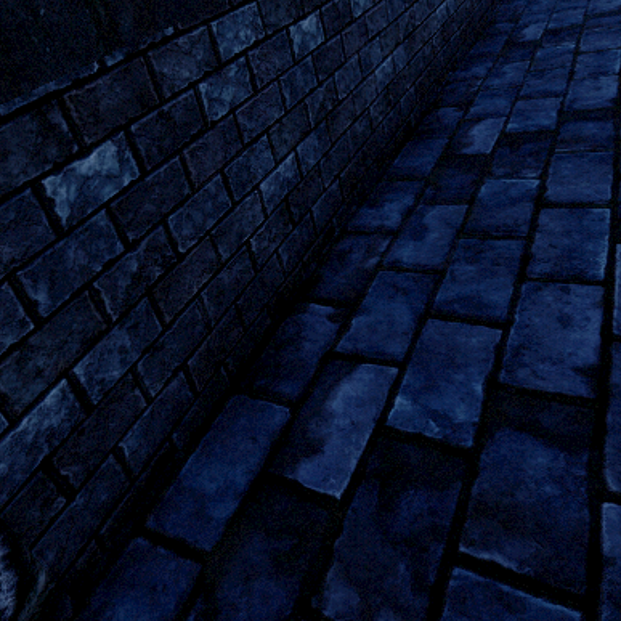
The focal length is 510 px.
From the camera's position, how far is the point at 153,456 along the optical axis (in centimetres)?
159

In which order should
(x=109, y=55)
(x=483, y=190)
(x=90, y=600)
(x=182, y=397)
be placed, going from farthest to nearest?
(x=483, y=190)
(x=182, y=397)
(x=90, y=600)
(x=109, y=55)

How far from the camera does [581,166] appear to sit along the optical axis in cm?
255

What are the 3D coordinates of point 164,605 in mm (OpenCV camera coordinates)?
(-371, 720, 1333)

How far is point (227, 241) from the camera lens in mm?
1777

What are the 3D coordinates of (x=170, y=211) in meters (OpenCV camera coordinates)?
(-0.43, -0.31, 1.50)

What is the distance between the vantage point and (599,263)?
1988 millimetres

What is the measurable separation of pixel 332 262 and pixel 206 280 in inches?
32.5

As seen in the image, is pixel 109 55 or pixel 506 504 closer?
pixel 109 55

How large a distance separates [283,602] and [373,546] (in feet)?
0.83

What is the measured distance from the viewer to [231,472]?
1.59 metres

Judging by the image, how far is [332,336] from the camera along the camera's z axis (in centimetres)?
199

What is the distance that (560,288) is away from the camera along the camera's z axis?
1943 millimetres

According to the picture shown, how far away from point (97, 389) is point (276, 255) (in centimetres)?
96

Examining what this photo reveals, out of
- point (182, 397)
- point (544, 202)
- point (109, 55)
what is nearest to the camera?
point (109, 55)

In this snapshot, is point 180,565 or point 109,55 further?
point 180,565

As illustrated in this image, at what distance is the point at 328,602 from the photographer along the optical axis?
51.1 inches

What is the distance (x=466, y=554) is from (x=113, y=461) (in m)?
0.92

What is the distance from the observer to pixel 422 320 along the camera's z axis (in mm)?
1986

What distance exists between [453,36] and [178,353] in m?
3.73

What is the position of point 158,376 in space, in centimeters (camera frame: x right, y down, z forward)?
(-47, 20, 156)

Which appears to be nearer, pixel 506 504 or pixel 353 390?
pixel 506 504

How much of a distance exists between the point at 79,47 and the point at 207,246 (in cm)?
74
